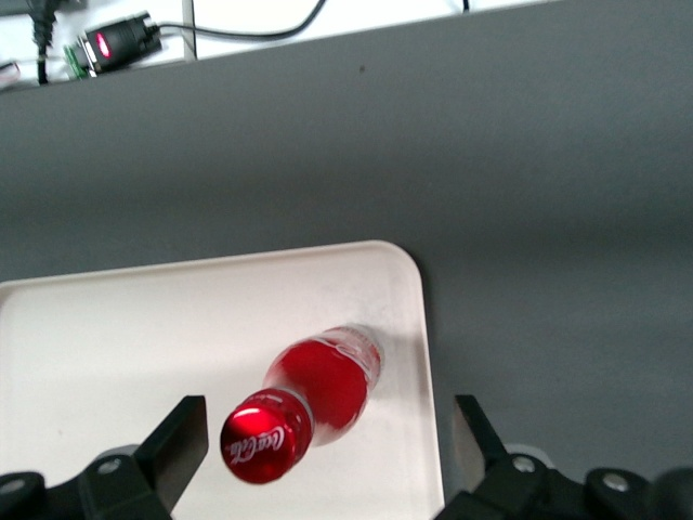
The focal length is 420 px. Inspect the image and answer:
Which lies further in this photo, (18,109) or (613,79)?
(18,109)

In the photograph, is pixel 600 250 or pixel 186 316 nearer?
pixel 600 250

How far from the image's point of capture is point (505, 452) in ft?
0.335

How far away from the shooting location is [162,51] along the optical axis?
0.376 m

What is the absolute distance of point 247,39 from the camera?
362 millimetres

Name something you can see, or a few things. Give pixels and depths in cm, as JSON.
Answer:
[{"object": "bottle", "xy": [323, 381], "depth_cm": 18.7}, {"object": "tray", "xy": [140, 335], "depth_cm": 34.1}]

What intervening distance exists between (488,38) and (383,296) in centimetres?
21.8

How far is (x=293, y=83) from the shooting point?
0.342 m

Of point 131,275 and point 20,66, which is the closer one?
point 131,275

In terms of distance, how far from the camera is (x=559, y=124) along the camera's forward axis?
0.312m

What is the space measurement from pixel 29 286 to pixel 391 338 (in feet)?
1.030

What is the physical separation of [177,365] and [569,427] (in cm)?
29.9

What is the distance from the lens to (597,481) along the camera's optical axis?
8.9cm

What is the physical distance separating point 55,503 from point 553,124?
34.8 centimetres

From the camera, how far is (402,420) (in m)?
0.308

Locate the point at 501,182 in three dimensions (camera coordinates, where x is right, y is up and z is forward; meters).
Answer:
(0.113, 0.059, 0.314)

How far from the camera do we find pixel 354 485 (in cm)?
30.8

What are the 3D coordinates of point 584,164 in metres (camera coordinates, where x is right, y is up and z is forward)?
(0.172, 0.072, 0.307)
